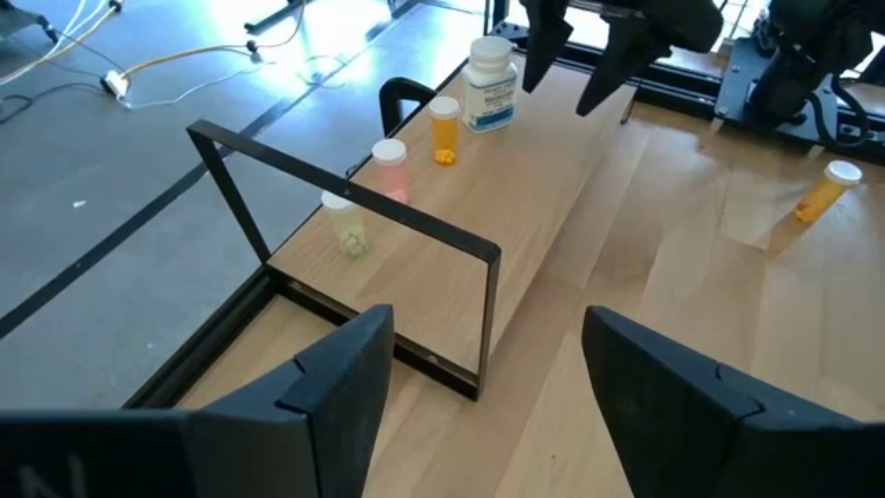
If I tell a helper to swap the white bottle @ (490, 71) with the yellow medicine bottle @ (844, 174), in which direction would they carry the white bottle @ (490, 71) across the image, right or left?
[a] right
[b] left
a
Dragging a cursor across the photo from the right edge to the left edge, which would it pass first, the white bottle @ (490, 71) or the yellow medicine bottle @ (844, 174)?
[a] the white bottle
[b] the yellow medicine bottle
b
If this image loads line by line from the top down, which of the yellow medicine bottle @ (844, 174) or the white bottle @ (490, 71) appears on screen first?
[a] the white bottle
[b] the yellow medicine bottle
a
